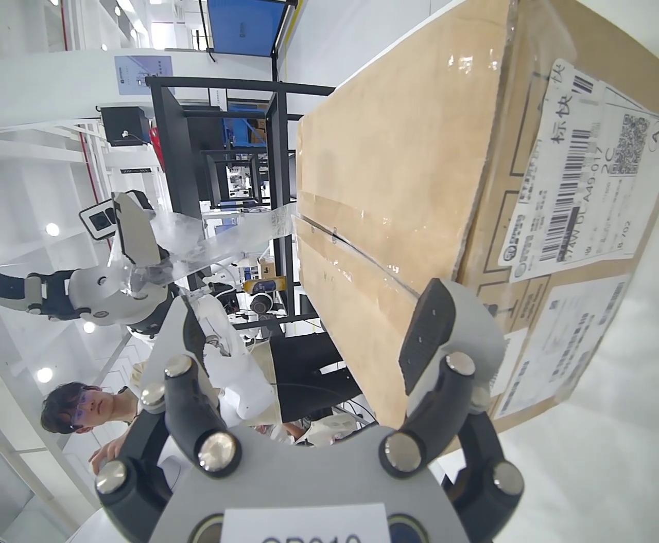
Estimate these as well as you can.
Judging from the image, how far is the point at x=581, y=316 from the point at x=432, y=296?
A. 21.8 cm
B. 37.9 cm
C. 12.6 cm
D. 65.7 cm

C. 12.6 cm

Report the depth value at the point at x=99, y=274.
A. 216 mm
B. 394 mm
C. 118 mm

A. 216 mm

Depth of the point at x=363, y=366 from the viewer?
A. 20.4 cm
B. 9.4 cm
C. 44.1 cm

A. 20.4 cm

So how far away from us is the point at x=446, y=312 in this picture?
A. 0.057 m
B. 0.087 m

B. 0.087 m

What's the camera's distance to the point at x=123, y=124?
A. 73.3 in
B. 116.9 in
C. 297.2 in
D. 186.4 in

B. 116.9 in

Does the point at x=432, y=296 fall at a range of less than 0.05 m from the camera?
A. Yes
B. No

B. No

